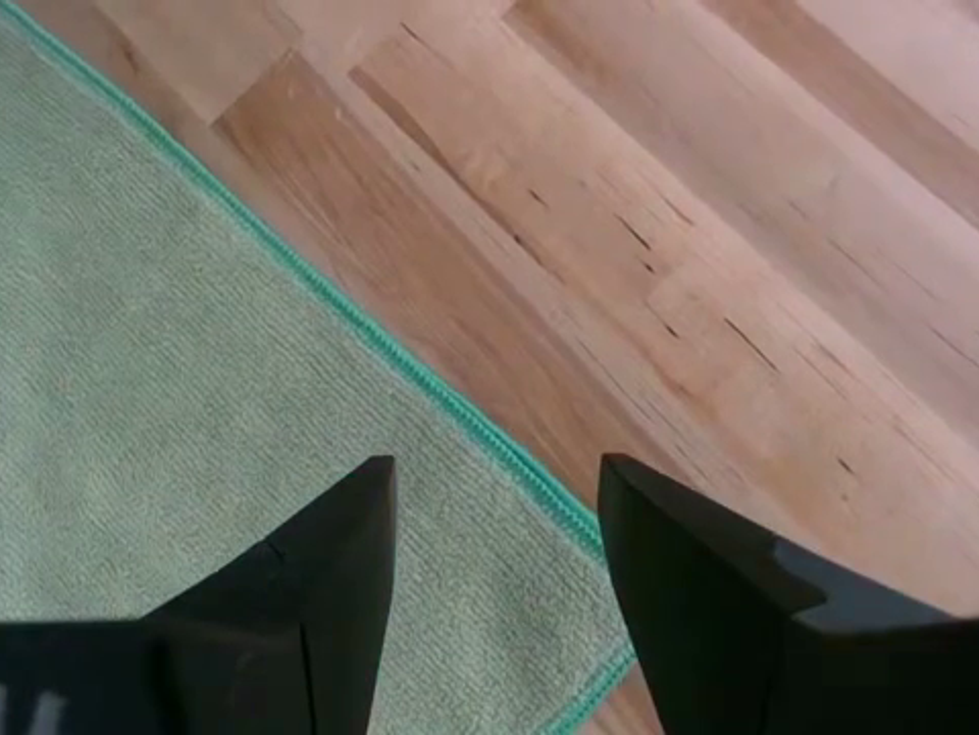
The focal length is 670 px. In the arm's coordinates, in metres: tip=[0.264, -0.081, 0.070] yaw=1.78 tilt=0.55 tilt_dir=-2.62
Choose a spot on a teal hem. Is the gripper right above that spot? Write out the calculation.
Teal hem: at (574, 517)
Spot straight below the gripper: (536, 484)
Offset right in the image ≈ 0.011 m
Offset up in the image ≈ -0.010 m
Image right, in the arm's axes = (cos(yaw), sin(yaw)) = (cos(1.78), sin(1.78)) = (-0.208, 0.978)
Image up, in the arm's axes = (-sin(yaw), cos(yaw)) = (-0.978, -0.208)
Move = offset right · image right + offset up · image up = 0.011 · (-0.208, 0.978) + (-0.010) · (-0.978, -0.208) = (0.007, 0.013) m
Goal = tip + move = (0.264, -0.081) + (0.007, 0.013) = (0.271, -0.068) m
Distance to move = √(0.007² + 0.013²) = 0.015 m
Lined up (within 0.02 m)? 0.015 < 0.02, so yes
